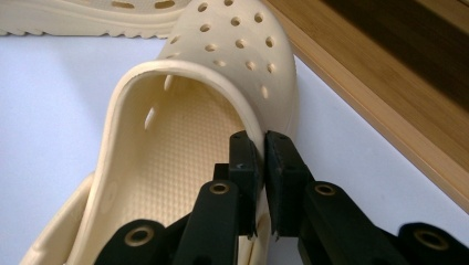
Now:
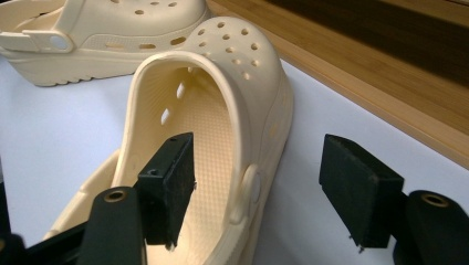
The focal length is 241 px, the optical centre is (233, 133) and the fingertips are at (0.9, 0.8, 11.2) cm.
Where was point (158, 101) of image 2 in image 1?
[143, 103]
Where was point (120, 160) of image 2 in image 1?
[92, 194]
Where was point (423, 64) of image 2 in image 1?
[434, 81]
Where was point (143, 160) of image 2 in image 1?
[122, 186]
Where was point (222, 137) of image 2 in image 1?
[218, 150]
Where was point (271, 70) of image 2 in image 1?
[287, 78]
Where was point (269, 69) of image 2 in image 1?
[285, 77]
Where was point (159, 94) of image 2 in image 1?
[145, 95]
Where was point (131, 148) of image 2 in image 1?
[108, 178]
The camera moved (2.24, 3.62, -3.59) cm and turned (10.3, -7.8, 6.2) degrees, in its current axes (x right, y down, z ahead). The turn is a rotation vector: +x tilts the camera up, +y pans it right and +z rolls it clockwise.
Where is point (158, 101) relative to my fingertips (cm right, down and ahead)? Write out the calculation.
Match in image 1: (143, 103)
Lens distortion: small
Without the rotation = (143, 103) rotated by (-10.3, 7.8, -6.2) degrees = (179, 155)
Parallax in y = 155 - 101 = 54 px
Pixels from centre = 155 - 133 = 22 px
Depth = (focal length × move down - pixels from centre × move ahead) / parallax = (241 × 3.62 - 22 × (-3.59)) / 54 = (872.42 - (-78.98)) / 54 = 951.4 / 54 = 17.6 cm
Right of the camera = (x - centre x) × depth / focal length = (158 - 233) × 17.6 / 241 = -5.5 cm
Down from the camera = (y - centre y) × depth / focal length = (101 - 133) × 17.6 / 241 = -2.3 cm
From the fingertips = (right, down, depth) - fingertips = (-5.5, -2.3, 17.6) - (0.9, 0.8, 11.2) = (-6.4, -3.1, 6.4) cm
If I closed now, would that point be between the fingertips? no
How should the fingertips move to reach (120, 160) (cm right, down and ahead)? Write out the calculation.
Match in image 1: (92, 194)
Lens distortion: small
Without the rotation = (92, 194) rotated by (-10.3, 7.8, -6.2) degrees = (135, 250)
Parallax in y = 250 - 160 = 90 px
Pixels from centre = 250 - 133 = 117 px
Depth = (focal length × move down - pixels from centre × move ahead) / parallax = (241 × 3.62 - 117 × (-3.59)) / 90 = (872.42 - (-420.03)) / 90 = 1292.45 / 90 = 14.4 cm
Right of the camera = (x - centre x) × depth / focal length = (120 - 233) × 14.4 / 241 = -6.8 cm
Down from the camera = (y - centre y) × depth / focal length = (160 - 133) × 14.4 / 241 = 1.6 cm
From the fingertips = (right, down, depth) - fingertips = (-6.8, 1.6, 14.4) - (0.9, 0.8, 11.2) = (-7.7, 0.8, 3.2) cm
If I closed now, would that point be between the fingertips? no
